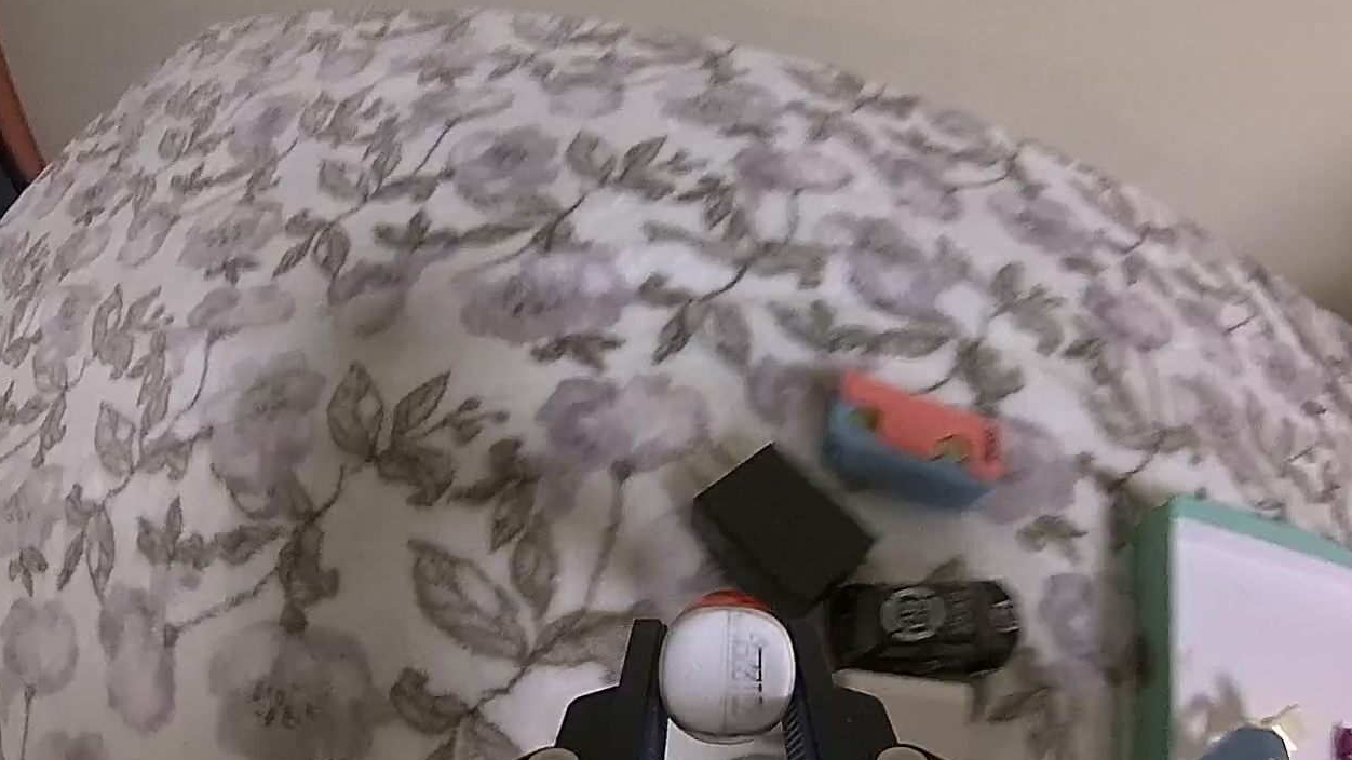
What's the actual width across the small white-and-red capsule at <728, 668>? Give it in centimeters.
2.1cm

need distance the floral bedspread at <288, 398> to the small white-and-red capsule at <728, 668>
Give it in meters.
0.244m

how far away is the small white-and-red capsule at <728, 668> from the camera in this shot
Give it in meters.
0.099m

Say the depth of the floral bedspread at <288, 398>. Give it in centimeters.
24.4cm

